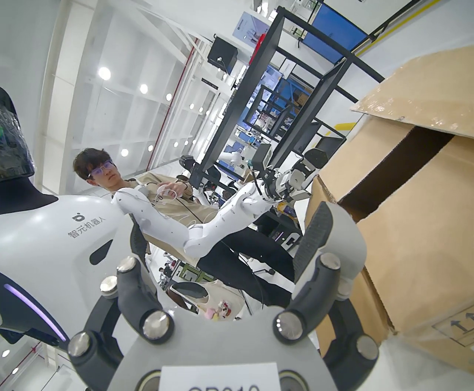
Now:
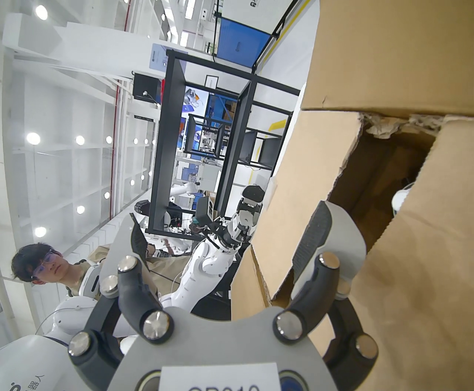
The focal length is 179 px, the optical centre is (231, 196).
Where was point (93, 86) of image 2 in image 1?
[173, 40]
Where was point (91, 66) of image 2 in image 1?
[179, 19]
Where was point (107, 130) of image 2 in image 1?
[169, 87]
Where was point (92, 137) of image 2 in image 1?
[155, 90]
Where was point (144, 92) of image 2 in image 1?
[219, 58]
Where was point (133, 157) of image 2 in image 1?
[185, 118]
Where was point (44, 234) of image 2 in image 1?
hidden
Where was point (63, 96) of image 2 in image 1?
[145, 42]
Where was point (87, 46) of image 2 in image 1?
out of view
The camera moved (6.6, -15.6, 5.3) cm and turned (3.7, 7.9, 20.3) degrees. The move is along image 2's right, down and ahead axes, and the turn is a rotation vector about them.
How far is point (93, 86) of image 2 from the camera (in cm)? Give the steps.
Same point in image 1: (173, 40)
Lens distortion: too large to triangulate
Depth by eye ≈ 409.1 cm
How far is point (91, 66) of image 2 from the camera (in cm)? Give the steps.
Same point in image 1: (179, 19)
Lens distortion: too large to triangulate
Depth by eye ≈ 287.1 cm
